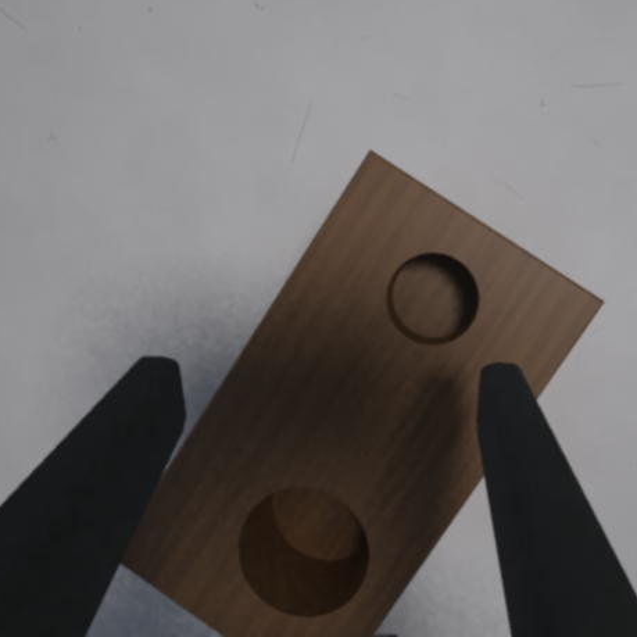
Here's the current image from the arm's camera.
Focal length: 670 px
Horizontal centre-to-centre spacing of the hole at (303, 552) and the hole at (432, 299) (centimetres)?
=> 5.2
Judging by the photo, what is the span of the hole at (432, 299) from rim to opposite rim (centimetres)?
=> 1.6
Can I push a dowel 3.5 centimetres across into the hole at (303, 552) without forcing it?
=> no
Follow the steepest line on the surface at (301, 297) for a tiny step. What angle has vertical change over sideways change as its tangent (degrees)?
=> 0
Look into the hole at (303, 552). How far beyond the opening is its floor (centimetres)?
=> 2.5
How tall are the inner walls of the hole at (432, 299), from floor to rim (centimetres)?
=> 1.4
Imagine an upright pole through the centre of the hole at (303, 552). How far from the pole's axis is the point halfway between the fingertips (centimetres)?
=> 3.5
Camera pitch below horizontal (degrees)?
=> 78
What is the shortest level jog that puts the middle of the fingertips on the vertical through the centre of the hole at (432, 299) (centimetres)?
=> 1.9
